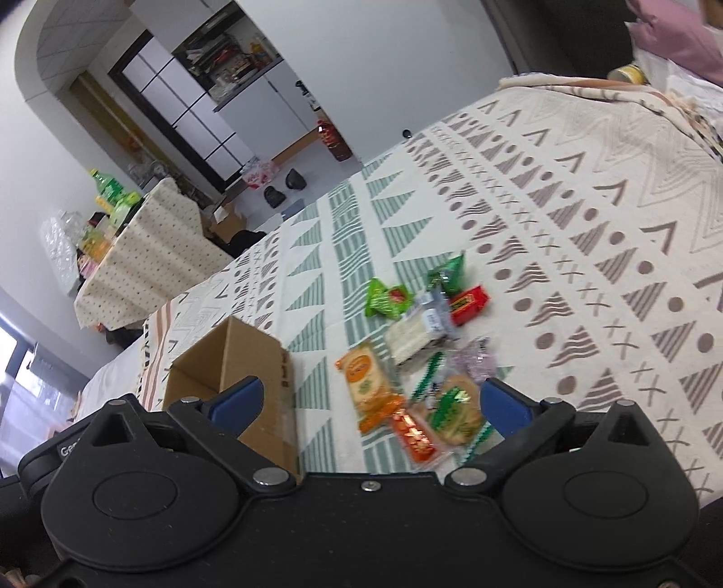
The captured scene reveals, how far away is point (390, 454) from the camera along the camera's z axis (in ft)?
0.870

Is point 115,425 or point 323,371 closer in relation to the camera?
point 115,425

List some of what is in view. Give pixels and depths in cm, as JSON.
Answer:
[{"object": "white-wrapped pack", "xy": [415, 335], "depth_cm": 29.0}, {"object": "open cardboard box", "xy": [253, 357], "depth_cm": 33.2}, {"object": "orange cracker pack", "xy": [366, 380], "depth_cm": 29.2}, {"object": "red box", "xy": [470, 303], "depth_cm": 29.9}, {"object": "light green packet", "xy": [387, 300], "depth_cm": 35.1}]

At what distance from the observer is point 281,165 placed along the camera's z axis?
252.6 centimetres

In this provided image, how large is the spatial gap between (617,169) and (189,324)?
0.823 m

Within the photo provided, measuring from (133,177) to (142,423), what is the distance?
3174 millimetres

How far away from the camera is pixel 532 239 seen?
317 millimetres

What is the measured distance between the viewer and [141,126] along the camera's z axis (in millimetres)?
2400

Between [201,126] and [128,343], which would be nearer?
[128,343]

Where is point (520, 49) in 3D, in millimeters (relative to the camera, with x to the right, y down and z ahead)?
(296, -488, 482)

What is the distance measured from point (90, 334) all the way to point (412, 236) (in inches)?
70.70

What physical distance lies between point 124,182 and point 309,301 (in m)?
1.708

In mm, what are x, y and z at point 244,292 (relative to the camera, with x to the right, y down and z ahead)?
(-244, -10, 623)

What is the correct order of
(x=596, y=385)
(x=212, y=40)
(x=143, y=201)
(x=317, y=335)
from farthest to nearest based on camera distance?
(x=212, y=40), (x=143, y=201), (x=317, y=335), (x=596, y=385)

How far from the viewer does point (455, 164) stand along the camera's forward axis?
1.534 ft

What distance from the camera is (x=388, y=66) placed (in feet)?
4.005

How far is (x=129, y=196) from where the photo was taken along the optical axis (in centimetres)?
83.4

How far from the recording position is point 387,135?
1464 mm
